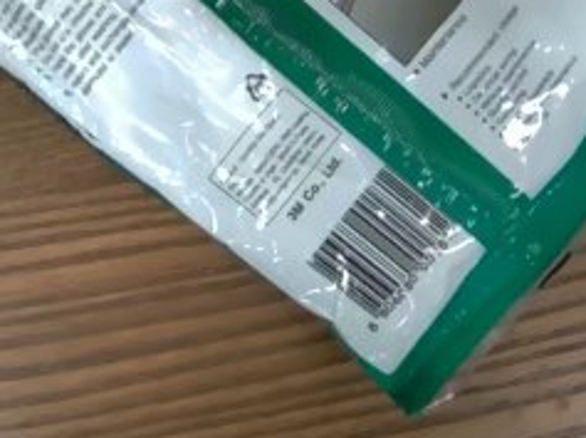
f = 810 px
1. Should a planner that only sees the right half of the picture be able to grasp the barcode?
yes
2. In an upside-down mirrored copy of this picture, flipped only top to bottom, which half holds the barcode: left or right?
right
